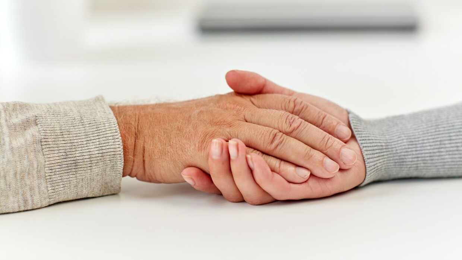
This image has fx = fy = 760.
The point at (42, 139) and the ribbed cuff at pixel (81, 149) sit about 3 cm from each other.
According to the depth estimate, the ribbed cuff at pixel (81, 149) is 66 cm from the camera.
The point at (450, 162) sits 72 cm from the camera.
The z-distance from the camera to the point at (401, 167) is 73 cm.
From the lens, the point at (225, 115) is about 70 cm away.
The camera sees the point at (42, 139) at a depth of 65 cm.
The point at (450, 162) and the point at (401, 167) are 5 cm apart.
